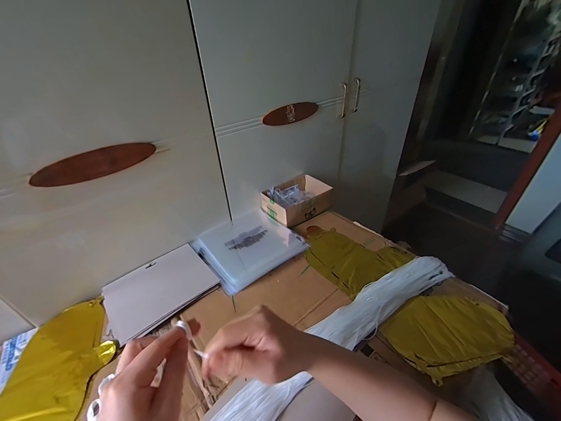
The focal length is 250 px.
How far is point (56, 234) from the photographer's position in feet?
1.68

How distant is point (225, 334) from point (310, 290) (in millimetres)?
336

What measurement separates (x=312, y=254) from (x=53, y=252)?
552mm

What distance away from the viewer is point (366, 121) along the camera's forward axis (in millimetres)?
1130

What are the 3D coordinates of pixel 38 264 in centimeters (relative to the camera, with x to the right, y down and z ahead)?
(-46.6, 10.4, 47.5)

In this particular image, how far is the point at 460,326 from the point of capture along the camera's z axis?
47.3 cm

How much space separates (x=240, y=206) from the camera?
29.18 inches

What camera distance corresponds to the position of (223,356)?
8.55 inches

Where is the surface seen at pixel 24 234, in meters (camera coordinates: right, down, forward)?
(-0.480, 0.046, 0.462)

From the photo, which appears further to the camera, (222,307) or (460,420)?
(222,307)

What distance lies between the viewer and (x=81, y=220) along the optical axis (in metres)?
0.55

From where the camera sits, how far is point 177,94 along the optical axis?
641 millimetres

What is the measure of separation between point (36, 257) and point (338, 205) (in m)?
1.20

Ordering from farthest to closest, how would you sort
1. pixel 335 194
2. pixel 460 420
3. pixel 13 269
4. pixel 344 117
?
1. pixel 335 194
2. pixel 344 117
3. pixel 13 269
4. pixel 460 420

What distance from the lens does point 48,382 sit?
15.78 inches

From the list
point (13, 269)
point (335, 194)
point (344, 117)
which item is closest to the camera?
point (13, 269)

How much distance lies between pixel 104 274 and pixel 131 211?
15.8 centimetres

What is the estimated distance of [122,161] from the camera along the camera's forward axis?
0.46 m

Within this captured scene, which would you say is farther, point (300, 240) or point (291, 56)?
point (291, 56)

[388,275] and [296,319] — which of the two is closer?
[296,319]

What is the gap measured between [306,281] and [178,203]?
414 mm

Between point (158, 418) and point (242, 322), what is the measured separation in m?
0.09

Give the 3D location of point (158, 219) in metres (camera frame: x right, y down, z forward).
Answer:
(-0.329, 0.023, 0.665)
